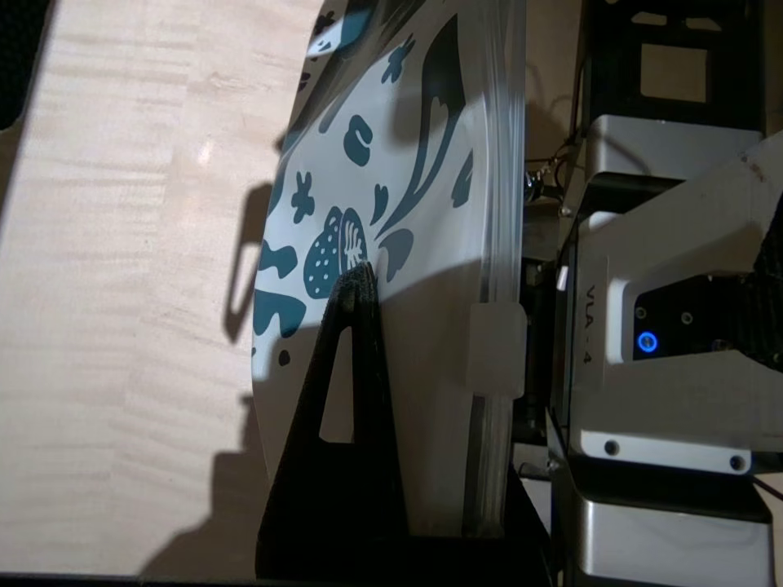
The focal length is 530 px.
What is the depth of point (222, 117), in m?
0.28
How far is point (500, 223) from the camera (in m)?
0.08
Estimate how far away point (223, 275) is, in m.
0.27
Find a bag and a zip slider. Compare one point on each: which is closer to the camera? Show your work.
Bag: pixel (378, 164), depth: about 12.1 cm
Zip slider: pixel (497, 351), depth: about 6.9 cm
Comparison: 6.9 < 12.1
Closer to the camera: zip slider
